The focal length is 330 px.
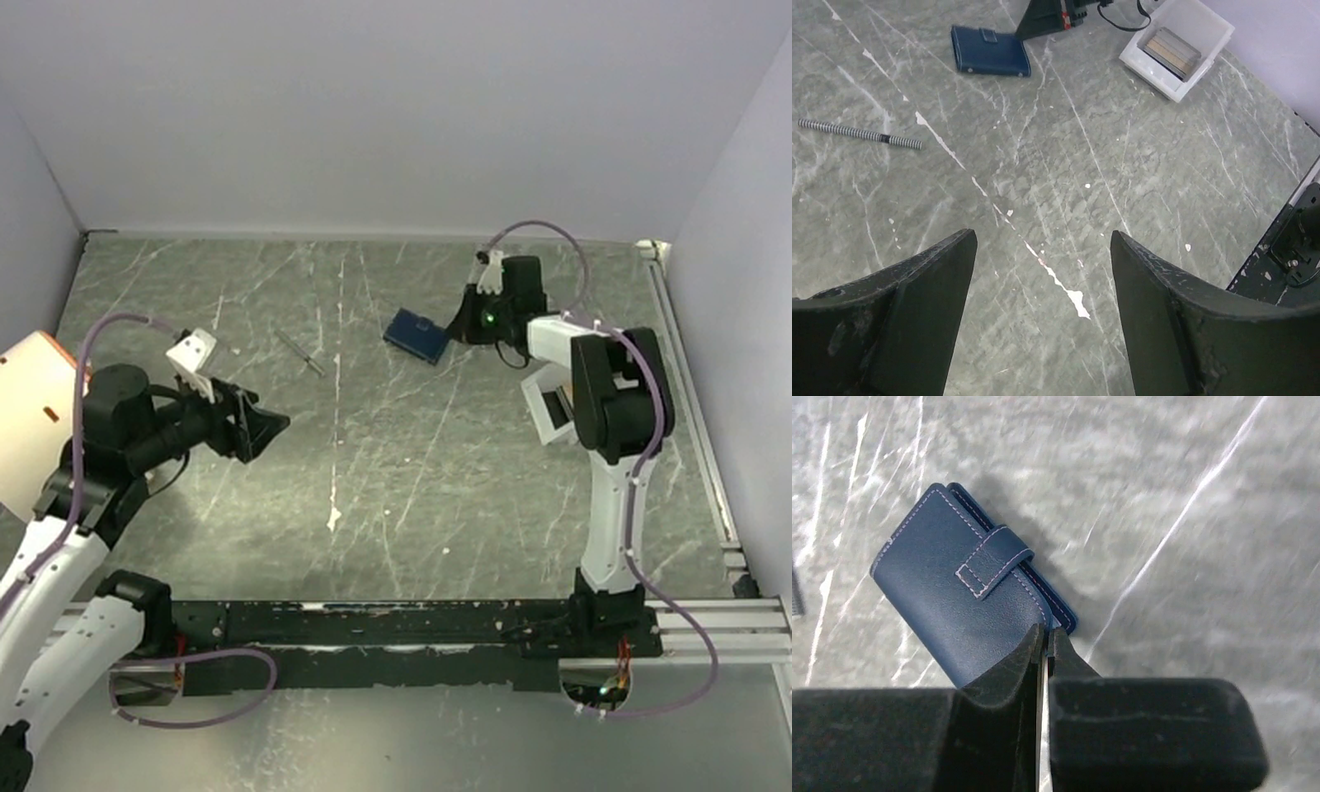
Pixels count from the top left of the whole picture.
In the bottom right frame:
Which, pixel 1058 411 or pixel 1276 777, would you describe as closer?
pixel 1276 777

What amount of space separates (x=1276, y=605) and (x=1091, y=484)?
0.095 metres

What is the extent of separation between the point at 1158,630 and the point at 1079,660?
0.060 meters

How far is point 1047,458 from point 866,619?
16.9 cm

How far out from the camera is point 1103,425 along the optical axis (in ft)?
0.507

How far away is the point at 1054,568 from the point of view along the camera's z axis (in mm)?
166

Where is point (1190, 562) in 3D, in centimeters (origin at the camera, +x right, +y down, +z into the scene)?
(5.5, -1.3, 13.9)

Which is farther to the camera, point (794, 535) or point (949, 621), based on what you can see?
point (794, 535)

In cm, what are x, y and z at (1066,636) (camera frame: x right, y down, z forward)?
(0.2, 1.7, 12.4)

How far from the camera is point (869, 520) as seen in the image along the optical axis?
8.88 inches

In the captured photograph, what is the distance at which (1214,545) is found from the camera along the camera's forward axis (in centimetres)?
13.5

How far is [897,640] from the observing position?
21.5 cm

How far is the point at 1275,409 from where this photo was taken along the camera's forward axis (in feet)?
0.412

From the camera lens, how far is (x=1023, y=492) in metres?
0.173

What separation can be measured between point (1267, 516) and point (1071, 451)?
0.306ft

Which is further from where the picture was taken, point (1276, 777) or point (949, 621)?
point (949, 621)

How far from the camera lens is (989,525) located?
0.166 m

